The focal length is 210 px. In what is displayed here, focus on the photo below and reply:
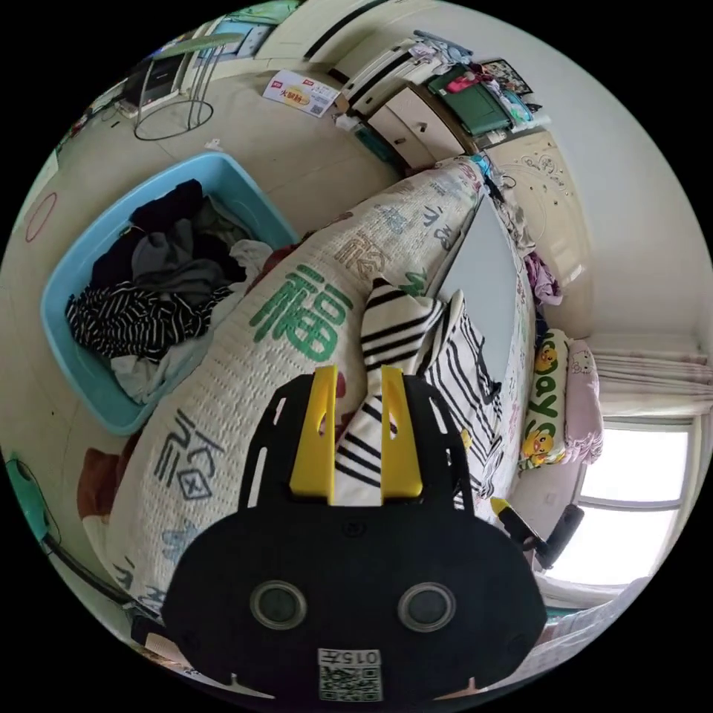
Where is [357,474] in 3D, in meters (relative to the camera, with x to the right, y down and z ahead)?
(-0.002, 0.121, 0.211)

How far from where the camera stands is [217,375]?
5.98 inches

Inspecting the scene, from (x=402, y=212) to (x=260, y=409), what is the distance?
373 millimetres

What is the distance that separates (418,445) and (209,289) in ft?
1.508

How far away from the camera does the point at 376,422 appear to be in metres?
0.222

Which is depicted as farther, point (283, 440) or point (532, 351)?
point (532, 351)

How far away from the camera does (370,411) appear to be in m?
0.220

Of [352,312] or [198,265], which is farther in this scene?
[198,265]

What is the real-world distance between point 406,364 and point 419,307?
63 mm

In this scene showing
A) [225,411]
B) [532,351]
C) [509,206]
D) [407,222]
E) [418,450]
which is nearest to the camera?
[418,450]

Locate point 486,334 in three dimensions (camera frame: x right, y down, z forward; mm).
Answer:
(304, -69, 440)

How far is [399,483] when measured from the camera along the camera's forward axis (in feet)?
0.206

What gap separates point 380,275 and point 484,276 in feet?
1.219

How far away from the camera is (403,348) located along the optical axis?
221mm

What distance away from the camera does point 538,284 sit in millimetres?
1090

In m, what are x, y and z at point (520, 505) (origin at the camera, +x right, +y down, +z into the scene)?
(1.173, 1.029, 1.025)

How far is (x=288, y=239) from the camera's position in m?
0.359

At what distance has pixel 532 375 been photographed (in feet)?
3.539

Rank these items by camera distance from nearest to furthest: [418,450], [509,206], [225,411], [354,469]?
[418,450] < [225,411] < [354,469] < [509,206]

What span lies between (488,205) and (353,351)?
3.025 ft

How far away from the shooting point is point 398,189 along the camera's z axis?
0.327m

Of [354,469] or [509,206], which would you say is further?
[509,206]

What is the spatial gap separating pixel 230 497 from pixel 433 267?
422 millimetres
